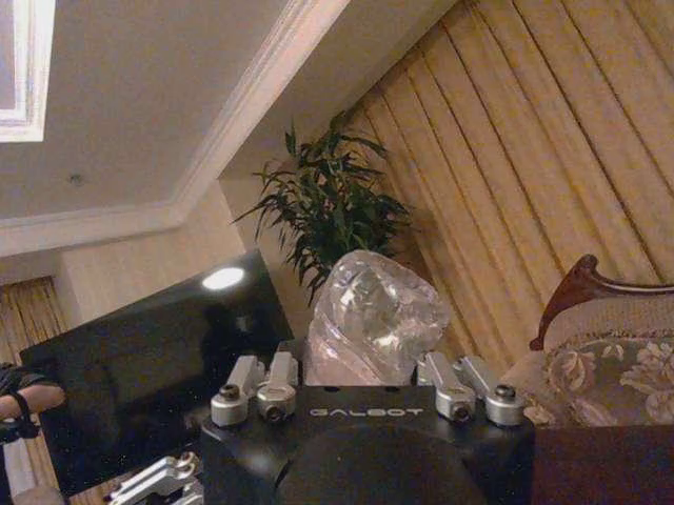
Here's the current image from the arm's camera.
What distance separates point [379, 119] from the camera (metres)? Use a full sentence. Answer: The distance from the camera to point [379, 119] comes out to 2.76 m.
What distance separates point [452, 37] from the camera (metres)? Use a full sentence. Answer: The distance from the camera to point [452, 37] comes out to 2.27 m.
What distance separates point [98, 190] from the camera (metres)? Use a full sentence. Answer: The distance from the camera to point [98, 190] comes out to 2.83 m.
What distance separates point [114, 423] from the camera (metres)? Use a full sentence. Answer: The distance from the camera to point [114, 423] comes out to 2.14 m.
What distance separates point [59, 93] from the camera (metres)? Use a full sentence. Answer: The distance from the camera to point [59, 93] comes out to 1.88 m.
